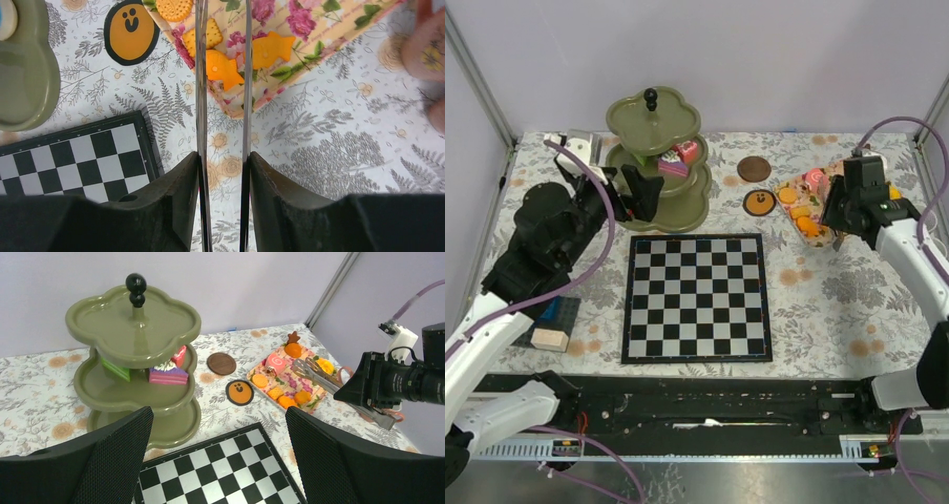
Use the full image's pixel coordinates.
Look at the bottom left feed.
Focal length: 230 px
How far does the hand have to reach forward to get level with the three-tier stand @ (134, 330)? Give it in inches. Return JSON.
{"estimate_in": 8.1}

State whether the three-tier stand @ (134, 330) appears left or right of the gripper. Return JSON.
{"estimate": "left"}

